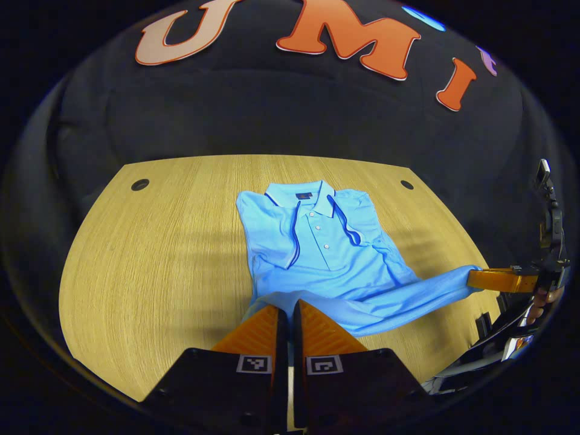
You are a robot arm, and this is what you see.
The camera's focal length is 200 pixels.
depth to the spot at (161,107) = 36.4 centimeters.
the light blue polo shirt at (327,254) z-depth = 34.8 centimeters.
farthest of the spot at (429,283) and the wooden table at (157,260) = The wooden table at (157,260).
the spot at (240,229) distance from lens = 36.8 centimeters.
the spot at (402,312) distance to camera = 21.8 centimeters.
